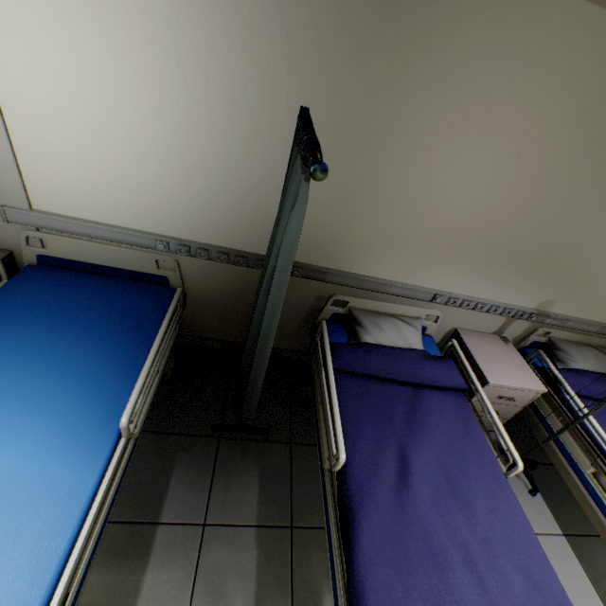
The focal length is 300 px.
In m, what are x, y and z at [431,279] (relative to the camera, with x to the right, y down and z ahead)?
(0.97, -0.18, 2.29)

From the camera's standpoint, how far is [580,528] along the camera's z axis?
2.24 metres

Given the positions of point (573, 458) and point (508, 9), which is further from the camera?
point (573, 458)

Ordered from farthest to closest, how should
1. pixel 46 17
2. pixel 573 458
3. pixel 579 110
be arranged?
1. pixel 573 458
2. pixel 579 110
3. pixel 46 17

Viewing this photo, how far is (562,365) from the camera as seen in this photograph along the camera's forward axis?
2564mm

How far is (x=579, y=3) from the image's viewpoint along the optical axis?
1348 mm

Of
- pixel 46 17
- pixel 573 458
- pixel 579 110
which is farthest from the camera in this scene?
pixel 573 458

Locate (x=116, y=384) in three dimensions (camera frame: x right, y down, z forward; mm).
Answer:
(-966, 425, 1573)

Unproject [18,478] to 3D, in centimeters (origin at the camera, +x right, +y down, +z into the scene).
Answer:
(-113, 70, 120)

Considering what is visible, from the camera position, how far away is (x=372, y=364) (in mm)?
1979

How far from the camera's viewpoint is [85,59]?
1401 millimetres

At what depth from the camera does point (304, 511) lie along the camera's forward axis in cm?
187

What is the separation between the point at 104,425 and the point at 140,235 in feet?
3.69

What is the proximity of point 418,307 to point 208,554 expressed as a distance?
6.71 ft

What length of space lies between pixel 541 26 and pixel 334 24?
952mm

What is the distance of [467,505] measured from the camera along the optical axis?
1511 millimetres

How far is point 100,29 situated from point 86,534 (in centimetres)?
211

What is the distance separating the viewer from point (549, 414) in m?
2.24

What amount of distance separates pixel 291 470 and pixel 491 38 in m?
2.62

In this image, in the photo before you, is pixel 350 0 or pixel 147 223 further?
pixel 147 223

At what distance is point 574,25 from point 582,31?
6 centimetres

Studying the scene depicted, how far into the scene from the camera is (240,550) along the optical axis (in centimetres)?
165

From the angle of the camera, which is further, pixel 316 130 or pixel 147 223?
pixel 147 223
